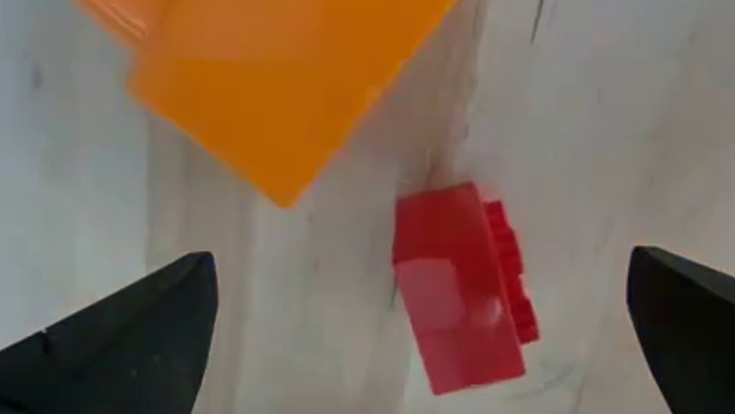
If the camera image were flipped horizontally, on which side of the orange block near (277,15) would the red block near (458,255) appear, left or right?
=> Left.
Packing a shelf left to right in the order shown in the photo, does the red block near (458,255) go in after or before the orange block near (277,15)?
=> After.
